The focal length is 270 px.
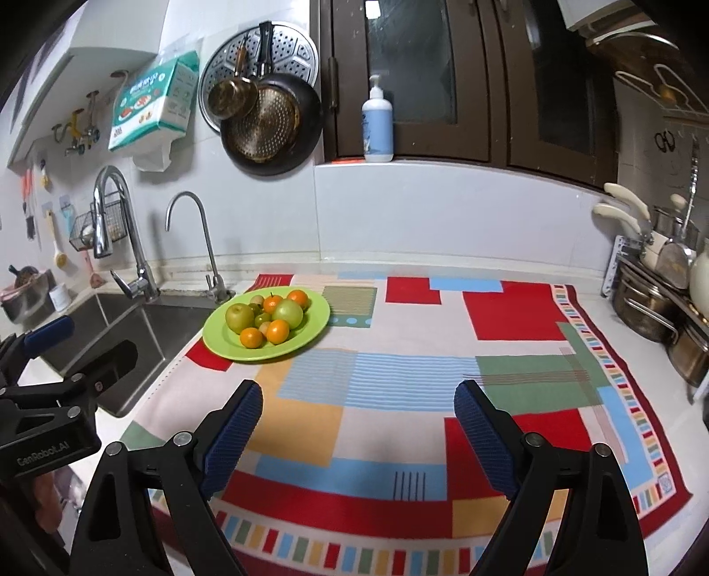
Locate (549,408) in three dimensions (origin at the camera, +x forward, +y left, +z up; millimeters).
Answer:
(261, -238, -129)

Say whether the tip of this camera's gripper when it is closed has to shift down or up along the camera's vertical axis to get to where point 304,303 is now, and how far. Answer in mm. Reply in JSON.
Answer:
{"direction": "up", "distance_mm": 39}

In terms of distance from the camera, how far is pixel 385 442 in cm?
25.4

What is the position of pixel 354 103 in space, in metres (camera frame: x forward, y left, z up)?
(0.472, 0.008, 0.434)

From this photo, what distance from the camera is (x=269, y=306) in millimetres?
450

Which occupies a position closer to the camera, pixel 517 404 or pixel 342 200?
pixel 517 404

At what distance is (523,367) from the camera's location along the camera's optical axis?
332mm

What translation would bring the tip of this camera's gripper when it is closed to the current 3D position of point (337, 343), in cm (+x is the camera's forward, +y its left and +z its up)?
(27.4, 3.2, -2.0)

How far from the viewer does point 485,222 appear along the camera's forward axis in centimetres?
50.2

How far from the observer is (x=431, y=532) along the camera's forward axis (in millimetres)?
165

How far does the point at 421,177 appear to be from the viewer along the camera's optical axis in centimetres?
47.9

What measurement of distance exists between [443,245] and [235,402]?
1.746 ft

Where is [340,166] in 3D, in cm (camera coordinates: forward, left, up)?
(49.0, 3.6, 27.3)

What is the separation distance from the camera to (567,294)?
0.48 meters

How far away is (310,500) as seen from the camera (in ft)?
0.65

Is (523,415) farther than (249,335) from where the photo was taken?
No

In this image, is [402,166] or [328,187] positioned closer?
[402,166]

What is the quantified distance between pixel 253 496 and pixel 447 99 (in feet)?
2.40

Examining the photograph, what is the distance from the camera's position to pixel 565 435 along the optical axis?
0.729ft

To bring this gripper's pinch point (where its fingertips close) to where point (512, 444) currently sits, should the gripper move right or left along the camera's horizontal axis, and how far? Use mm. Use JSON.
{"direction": "right", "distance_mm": 44}

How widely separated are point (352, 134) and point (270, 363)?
0.49 metres

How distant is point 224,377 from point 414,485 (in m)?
0.28

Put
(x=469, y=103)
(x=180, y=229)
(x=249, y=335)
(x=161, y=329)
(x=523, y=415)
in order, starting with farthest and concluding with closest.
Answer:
(x=180, y=229) → (x=161, y=329) → (x=469, y=103) → (x=249, y=335) → (x=523, y=415)

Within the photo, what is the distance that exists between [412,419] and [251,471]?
180 millimetres

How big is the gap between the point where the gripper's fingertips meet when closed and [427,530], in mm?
169

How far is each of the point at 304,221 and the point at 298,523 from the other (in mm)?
534

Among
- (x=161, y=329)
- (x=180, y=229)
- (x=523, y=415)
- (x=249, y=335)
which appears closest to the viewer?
(x=523, y=415)
